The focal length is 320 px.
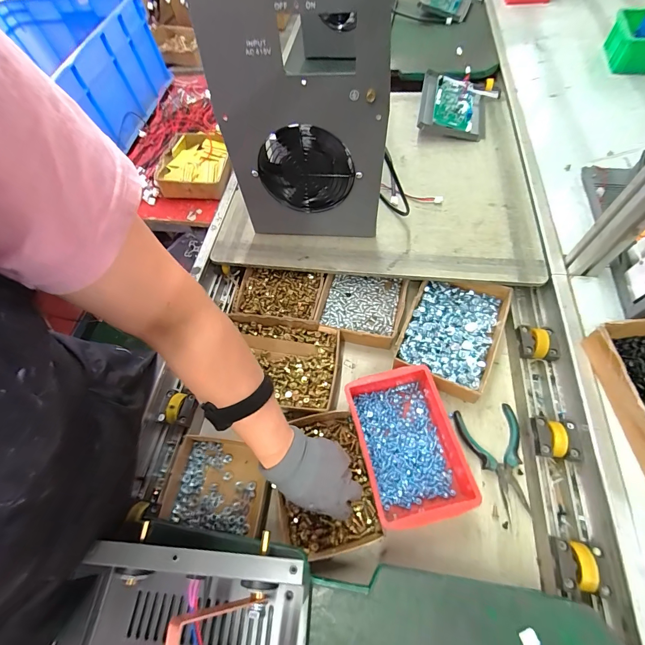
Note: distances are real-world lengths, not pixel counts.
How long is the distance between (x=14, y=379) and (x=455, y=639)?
444 millimetres

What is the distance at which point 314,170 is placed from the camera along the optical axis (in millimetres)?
500

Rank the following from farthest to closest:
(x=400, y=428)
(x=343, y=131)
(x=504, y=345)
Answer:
(x=504, y=345) > (x=400, y=428) > (x=343, y=131)

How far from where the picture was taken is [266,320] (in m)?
0.582

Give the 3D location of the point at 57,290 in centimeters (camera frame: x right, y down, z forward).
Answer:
(-16.4, -2.0, 20.1)

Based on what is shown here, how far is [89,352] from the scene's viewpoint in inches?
14.81

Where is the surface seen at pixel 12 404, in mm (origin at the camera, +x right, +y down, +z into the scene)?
(-131, 35, 137)

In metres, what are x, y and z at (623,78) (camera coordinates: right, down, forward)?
(0.743, -0.602, 0.800)

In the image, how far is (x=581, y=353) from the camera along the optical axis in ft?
1.566

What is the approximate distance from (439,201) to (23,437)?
68.5cm

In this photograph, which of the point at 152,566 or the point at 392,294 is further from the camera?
the point at 392,294

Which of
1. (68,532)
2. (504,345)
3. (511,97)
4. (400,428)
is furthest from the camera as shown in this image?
(511,97)

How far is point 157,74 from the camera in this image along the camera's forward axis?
884 mm

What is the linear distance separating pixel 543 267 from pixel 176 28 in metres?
1.287

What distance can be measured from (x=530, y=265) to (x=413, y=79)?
65.4 cm

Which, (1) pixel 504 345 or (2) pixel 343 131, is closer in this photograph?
(2) pixel 343 131

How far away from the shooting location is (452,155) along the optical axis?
71.6cm

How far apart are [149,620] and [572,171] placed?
983mm

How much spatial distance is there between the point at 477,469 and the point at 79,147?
56.2cm

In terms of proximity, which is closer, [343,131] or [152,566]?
[152,566]

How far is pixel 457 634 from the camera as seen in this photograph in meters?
0.332

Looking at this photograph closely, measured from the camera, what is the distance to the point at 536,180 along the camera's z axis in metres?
0.648

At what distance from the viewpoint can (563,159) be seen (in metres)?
0.738
